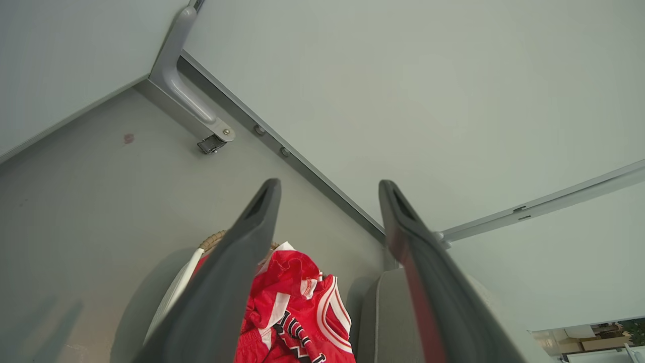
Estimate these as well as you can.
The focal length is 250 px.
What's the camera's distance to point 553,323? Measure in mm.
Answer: roughly 1136 mm
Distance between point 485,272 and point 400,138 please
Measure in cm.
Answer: roughly 73.1 cm
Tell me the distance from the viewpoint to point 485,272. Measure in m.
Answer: roughly 0.961 m
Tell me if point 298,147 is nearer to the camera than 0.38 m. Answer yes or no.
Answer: no
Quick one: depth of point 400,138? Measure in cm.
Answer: roughly 63.6 cm
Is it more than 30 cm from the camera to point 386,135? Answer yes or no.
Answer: yes
